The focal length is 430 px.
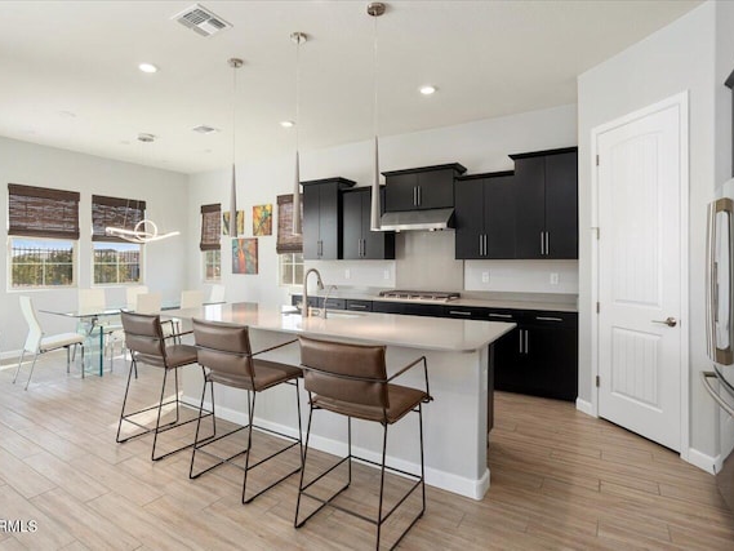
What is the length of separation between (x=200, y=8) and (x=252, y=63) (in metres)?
0.82

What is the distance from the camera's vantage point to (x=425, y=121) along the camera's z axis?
5.24m

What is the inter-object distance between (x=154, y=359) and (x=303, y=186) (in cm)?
370

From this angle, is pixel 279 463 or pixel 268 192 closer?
pixel 279 463

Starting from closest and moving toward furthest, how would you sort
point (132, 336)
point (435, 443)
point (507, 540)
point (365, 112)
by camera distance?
point (507, 540) → point (435, 443) → point (132, 336) → point (365, 112)

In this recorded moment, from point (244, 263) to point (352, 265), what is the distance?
226 centimetres

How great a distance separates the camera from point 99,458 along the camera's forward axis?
2.92 metres

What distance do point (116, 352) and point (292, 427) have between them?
14.5ft

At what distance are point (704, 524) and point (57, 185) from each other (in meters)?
7.97

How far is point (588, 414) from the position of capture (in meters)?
3.83

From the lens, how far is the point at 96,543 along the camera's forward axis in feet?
6.70

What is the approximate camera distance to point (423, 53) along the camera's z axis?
3.52 m

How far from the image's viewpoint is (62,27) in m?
3.09

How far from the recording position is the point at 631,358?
11.3 ft

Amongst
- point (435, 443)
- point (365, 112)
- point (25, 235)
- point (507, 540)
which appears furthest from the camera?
point (25, 235)

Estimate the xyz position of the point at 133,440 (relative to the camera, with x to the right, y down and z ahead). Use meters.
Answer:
(-1.77, 1.25, 3.23)

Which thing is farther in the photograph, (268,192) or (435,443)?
(268,192)

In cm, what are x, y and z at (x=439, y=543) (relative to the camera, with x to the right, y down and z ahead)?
(35, 130, 209)

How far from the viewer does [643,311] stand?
131 inches

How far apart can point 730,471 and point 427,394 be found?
1533 mm

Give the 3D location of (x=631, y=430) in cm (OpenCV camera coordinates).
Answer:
(208, 122, 343)

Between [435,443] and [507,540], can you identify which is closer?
[507,540]

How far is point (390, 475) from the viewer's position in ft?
8.99
